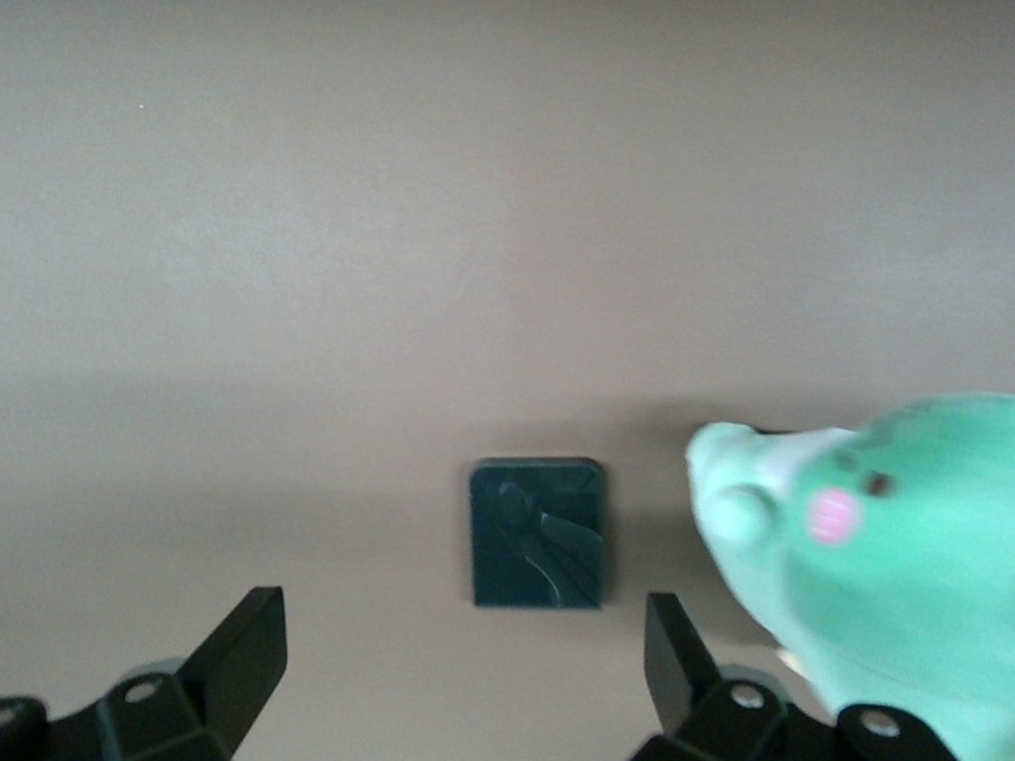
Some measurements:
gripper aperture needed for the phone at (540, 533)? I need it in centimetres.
approx. 7.5 cm
